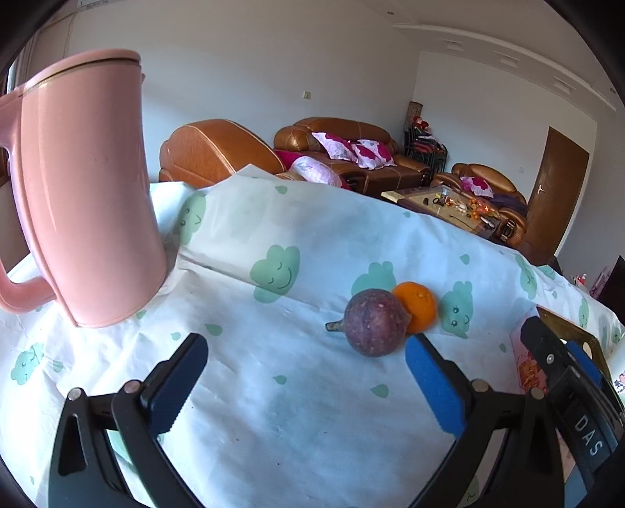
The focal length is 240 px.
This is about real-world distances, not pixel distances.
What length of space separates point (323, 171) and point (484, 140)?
144.83 inches

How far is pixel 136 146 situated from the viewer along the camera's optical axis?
13.5 centimetres

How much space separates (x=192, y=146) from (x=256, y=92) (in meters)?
1.377

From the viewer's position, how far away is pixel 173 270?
0.212 m

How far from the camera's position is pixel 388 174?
2359 mm

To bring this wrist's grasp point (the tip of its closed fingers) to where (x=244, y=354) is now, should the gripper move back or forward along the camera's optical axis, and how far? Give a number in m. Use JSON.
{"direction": "forward", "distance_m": 0.028}

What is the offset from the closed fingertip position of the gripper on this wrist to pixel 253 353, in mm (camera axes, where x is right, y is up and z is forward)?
(-37, -27, 31)

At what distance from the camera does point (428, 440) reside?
0.114 metres

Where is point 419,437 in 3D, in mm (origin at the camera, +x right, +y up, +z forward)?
(77, -114, 118)

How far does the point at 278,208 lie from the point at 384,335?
158mm

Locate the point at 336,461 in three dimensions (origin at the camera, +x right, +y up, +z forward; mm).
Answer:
(18, -115, 106)

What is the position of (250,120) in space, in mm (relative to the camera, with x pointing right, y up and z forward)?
(-549, 1466, 2022)

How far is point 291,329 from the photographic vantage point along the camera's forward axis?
18.5 centimetres

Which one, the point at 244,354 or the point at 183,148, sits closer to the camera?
the point at 244,354

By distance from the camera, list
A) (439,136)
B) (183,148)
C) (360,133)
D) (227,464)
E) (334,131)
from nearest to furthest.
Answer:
(227,464) < (183,148) < (334,131) < (360,133) < (439,136)

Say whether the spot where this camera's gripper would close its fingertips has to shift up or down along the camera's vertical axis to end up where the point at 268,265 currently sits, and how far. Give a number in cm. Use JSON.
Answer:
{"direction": "up", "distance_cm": 3.6}

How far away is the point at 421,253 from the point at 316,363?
0.152m

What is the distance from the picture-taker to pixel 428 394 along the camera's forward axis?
7.6cm

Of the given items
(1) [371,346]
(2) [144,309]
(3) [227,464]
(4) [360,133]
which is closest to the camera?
(3) [227,464]

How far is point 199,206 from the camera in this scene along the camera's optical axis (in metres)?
0.235

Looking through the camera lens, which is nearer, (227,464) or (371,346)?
(227,464)

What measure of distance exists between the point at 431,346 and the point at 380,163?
279.3cm

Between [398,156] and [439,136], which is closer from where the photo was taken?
[398,156]

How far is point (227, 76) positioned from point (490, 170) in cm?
383.0

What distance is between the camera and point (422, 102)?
10.778 feet

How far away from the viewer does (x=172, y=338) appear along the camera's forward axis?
151mm

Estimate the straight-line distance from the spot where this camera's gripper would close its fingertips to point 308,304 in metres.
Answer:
0.079
